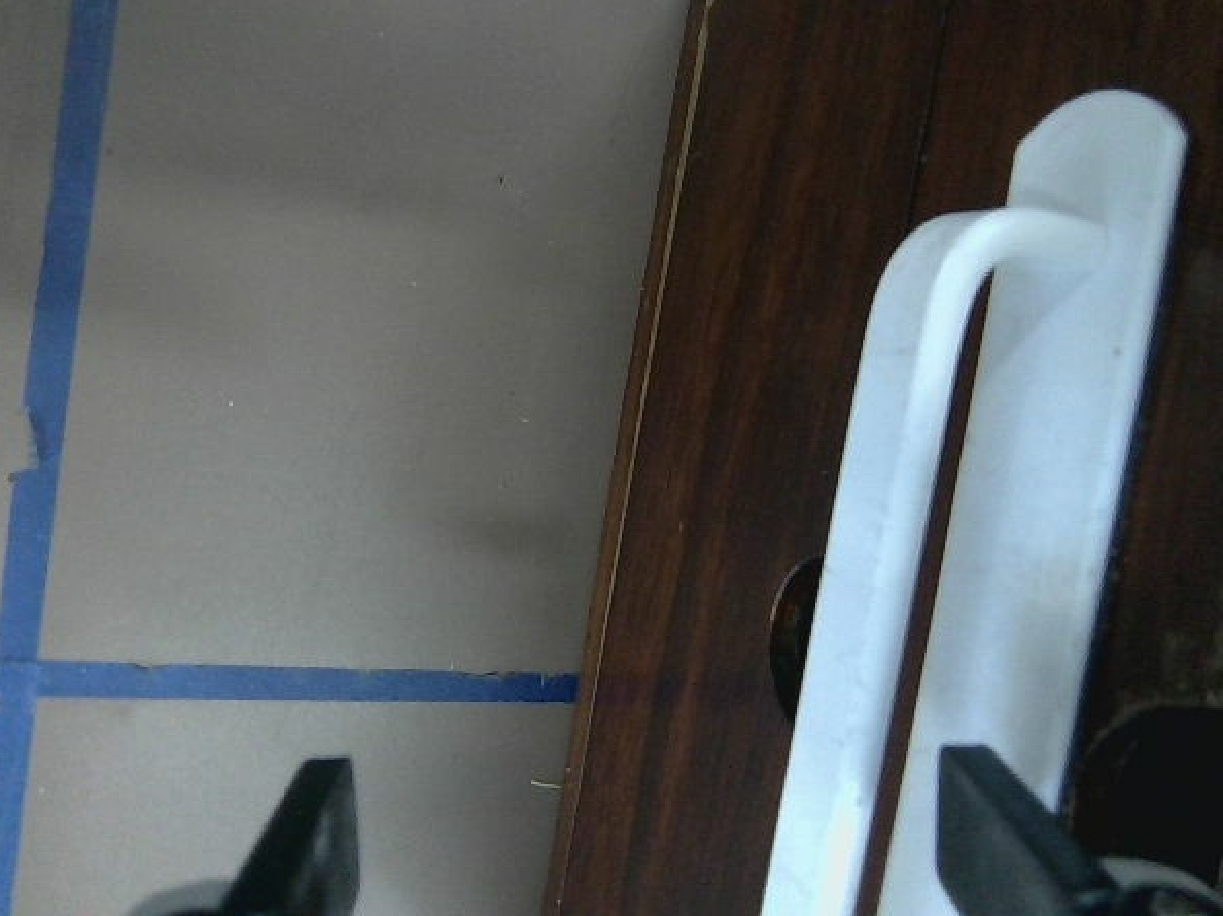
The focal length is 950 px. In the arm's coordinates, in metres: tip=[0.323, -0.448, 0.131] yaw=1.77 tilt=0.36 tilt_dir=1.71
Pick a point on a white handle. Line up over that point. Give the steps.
White handle: pixel (1073, 248)
Spot straight below the gripper: (450, 571)
Offset right in the image ≈ 0.056 m
Offset up in the image ≈ 0.085 m
Image right, in the arm's axes = (cos(yaw), sin(yaw)) = (cos(1.77), sin(1.77)) = (-0.198, 0.980)
Image up, in the arm's axes = (-sin(yaw), cos(yaw)) = (-0.980, -0.198)
Move = offset right × image right + offset up × image up = 0.056 × (-0.198, 0.980) + 0.085 × (-0.980, -0.198) = (-0.094, 0.038) m
Goal = tip + move = (0.323, -0.448) + (-0.094, 0.038) = (0.229, -0.410) m
Distance to move = √((-0.094)² + 0.038²) = 0.101 m
Already lined up (within 0.02 m)? 0.101 ≥ 0.02, so no
